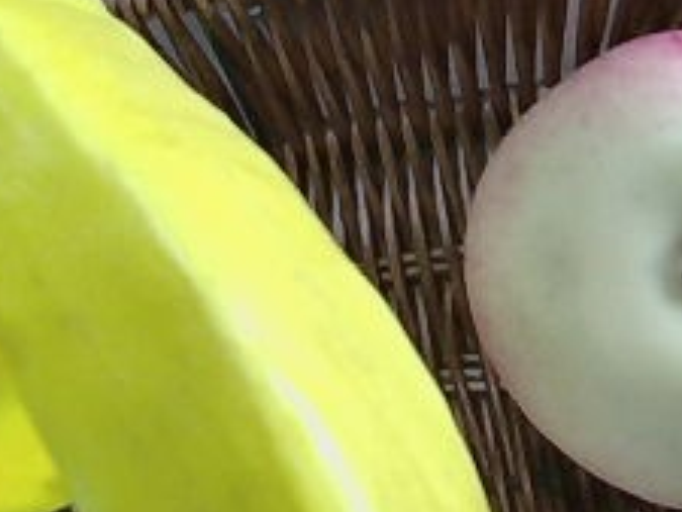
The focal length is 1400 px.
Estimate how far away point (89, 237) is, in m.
0.124
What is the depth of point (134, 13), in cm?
28.5
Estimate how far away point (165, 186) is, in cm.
12.4
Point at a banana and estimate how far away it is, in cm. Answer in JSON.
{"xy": [234, 407], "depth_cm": 11.6}
